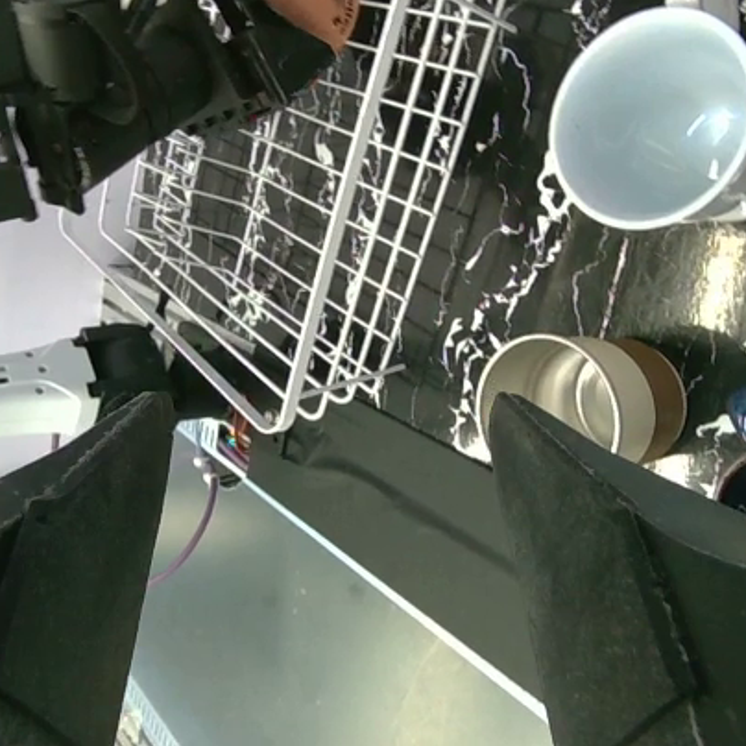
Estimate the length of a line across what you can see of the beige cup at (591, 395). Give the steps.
True size ≈ 10.2 cm
Opposite edges: (480, 381), (685, 408)
Size in pixels = √((685 − 480)² + (408 − 381)²) = 207 px
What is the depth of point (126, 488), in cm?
11.6
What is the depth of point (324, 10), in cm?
49.7
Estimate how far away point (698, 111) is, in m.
0.34
